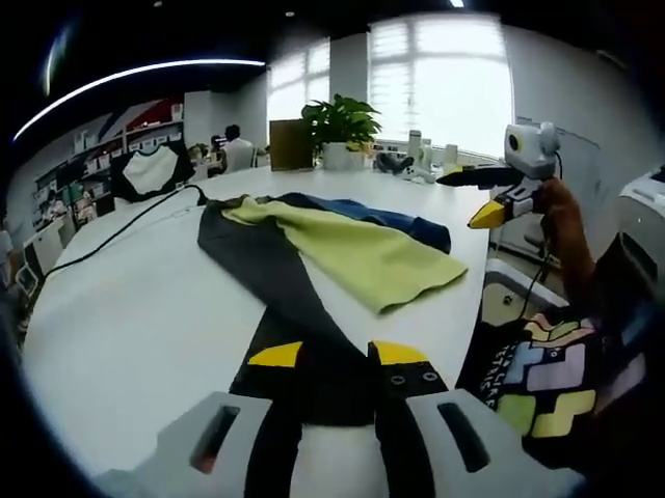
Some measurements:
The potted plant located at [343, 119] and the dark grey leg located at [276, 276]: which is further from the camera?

potted plant

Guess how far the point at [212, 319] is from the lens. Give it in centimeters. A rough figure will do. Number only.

16

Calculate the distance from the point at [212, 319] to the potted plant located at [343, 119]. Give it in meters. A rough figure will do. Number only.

0.93

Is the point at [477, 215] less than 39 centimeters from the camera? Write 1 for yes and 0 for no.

1

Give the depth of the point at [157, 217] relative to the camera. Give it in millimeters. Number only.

411

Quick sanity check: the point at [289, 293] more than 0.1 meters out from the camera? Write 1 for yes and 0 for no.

1

